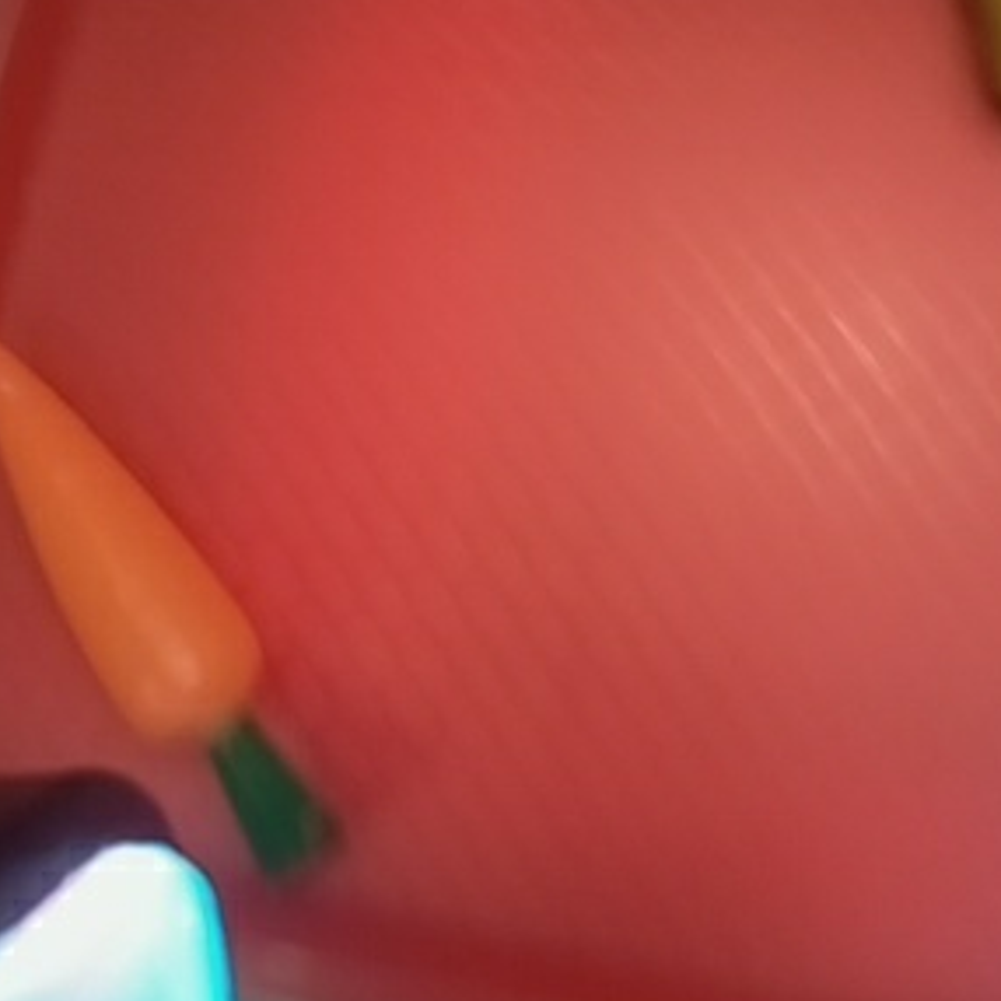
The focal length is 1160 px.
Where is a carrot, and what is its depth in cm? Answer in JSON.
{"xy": [173, 649], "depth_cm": 21.1}
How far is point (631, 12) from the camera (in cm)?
25.0
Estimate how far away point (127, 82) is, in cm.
25.1
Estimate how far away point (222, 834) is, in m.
0.228
